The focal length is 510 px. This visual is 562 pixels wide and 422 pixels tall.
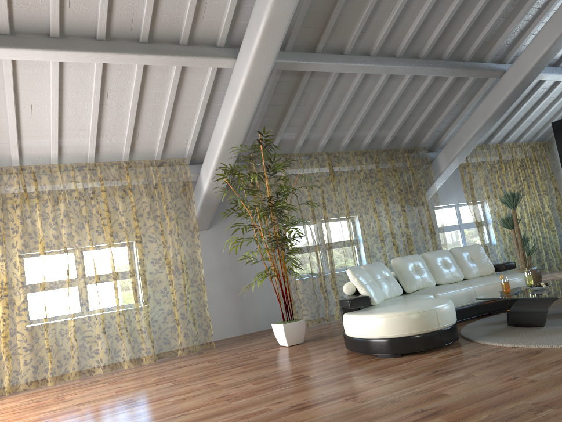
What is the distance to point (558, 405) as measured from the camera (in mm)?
2548

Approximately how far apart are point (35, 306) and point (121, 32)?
31.9ft

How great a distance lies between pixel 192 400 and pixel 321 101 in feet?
14.8

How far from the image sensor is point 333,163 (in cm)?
1282

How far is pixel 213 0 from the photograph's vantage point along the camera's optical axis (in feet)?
17.4

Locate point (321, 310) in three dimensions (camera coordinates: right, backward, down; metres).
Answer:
(0.91, -11.69, 2.25)

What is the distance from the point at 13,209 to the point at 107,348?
14.5 ft

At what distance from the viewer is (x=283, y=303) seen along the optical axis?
11533 millimetres

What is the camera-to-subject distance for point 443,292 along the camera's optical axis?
550 centimetres

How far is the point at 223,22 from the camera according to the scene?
217 inches

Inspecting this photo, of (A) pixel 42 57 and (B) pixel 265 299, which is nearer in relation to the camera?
(A) pixel 42 57

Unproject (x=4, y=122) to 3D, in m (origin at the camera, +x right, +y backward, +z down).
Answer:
(-3.04, -5.64, -0.98)

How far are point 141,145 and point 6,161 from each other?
62.5 inches

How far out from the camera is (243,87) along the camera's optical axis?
5.66 meters

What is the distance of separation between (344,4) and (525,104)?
4.80 metres

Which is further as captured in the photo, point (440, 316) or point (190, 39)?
point (190, 39)

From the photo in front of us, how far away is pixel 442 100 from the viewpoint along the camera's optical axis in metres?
8.24

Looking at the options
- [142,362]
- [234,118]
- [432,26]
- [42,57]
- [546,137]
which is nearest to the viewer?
[42,57]

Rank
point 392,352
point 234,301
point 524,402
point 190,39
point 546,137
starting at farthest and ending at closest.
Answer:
point 546,137, point 234,301, point 190,39, point 392,352, point 524,402

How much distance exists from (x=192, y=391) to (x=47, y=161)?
3.65 metres

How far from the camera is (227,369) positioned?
505cm

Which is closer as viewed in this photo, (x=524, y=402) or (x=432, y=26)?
(x=524, y=402)

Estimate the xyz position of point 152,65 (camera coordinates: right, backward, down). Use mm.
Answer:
(-1424, -5700, -1618)
